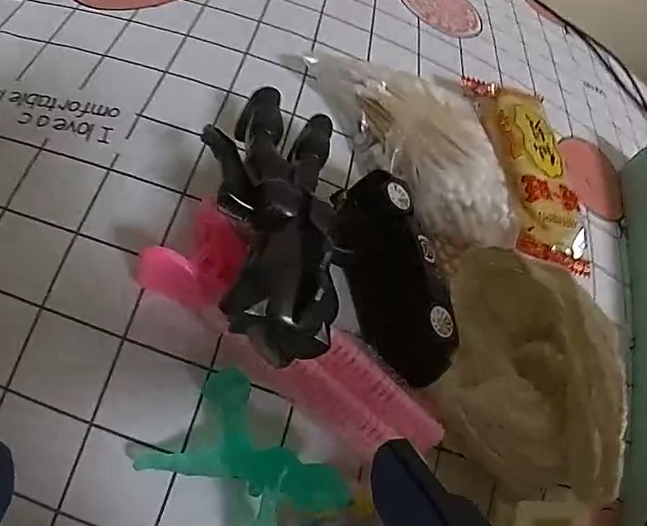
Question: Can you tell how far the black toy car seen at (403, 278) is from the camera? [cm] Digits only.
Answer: 16.2

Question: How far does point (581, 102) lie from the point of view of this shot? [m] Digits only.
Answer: 0.326

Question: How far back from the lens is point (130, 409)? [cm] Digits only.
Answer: 14.0

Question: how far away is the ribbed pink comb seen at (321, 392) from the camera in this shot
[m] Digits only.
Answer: 0.143

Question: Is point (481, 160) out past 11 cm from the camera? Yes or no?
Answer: yes

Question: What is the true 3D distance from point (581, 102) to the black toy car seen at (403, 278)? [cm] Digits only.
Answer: 26.8

